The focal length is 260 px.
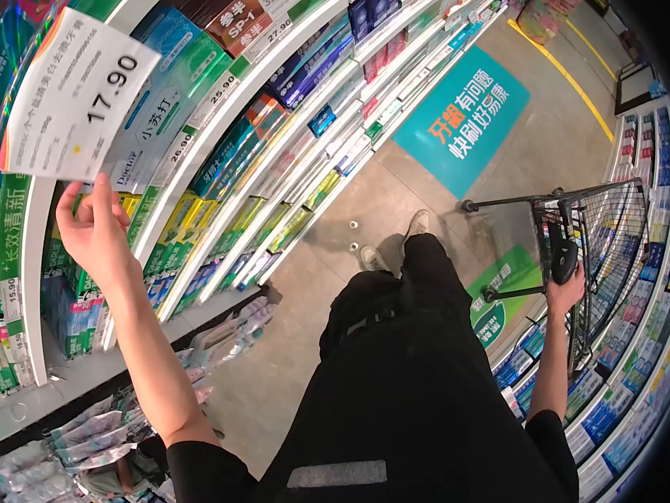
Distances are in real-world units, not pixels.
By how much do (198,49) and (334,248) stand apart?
48.23 inches

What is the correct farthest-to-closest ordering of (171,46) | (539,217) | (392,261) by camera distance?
(392,261) > (539,217) > (171,46)

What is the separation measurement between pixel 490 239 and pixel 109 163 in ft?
5.105

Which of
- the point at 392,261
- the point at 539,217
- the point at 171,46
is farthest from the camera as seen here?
the point at 392,261

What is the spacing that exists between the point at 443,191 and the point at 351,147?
0.612 metres

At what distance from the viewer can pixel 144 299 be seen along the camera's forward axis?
0.658 ft

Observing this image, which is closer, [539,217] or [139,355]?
[139,355]

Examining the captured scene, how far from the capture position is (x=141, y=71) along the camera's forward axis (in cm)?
12.9

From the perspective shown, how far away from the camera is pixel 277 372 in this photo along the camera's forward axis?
1.598m

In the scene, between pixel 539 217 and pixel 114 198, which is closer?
pixel 114 198

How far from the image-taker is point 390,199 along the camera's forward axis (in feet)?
4.383

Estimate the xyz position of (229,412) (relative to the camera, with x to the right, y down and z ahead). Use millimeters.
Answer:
(-849, 1359, 1722)

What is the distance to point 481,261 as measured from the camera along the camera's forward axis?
50.21 inches

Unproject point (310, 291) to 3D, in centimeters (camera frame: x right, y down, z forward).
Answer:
(-14.0, 23.0, 147.9)

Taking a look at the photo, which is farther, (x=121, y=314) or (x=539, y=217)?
(x=539, y=217)

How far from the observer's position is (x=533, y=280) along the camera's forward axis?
126.0cm

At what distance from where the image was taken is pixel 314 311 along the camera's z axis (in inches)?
58.99

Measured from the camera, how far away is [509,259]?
1.273 meters

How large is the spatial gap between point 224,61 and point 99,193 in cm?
22.8

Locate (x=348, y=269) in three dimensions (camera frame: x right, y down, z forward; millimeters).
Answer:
(77, 102, 1422)

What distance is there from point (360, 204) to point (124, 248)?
124.5 cm

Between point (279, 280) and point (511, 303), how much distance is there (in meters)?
1.445

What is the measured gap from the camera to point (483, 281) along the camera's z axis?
130.8cm
